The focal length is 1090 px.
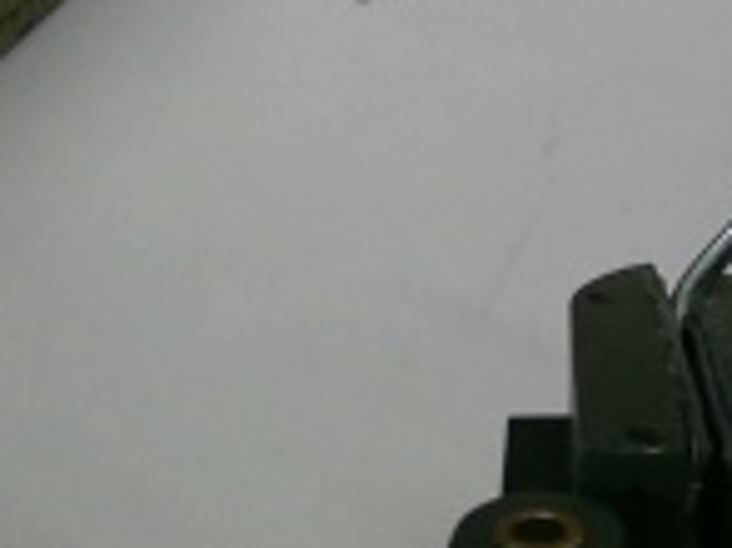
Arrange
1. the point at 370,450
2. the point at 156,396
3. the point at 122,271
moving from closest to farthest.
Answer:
the point at 370,450 → the point at 156,396 → the point at 122,271

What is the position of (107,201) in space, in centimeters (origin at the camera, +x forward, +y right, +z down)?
(28.1, -6.1, -1.7)

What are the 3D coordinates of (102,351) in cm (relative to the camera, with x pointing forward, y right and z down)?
(25.1, -5.5, 1.7)

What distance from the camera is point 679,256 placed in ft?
0.672

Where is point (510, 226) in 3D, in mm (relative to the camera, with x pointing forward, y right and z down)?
(226, 31, -10)

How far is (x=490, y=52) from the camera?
0.260 meters

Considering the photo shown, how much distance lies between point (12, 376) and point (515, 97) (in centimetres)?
12.7

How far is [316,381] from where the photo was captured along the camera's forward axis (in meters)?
0.222

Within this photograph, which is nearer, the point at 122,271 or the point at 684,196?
the point at 684,196

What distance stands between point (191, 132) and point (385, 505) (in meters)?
0.124

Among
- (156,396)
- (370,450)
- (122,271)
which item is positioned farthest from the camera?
(122,271)

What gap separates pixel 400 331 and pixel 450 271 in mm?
16

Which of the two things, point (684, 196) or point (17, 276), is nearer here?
point (684, 196)

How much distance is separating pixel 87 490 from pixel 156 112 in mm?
107

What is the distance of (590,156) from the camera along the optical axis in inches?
9.00

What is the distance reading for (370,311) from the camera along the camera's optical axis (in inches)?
8.97

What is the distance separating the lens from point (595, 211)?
220 mm

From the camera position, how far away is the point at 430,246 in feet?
0.760

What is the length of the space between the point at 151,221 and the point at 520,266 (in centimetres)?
9.6

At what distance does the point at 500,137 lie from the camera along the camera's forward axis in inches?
9.54

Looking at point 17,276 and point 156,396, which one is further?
point 17,276

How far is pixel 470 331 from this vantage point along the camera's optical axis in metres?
0.214

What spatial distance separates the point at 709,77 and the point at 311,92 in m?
0.099
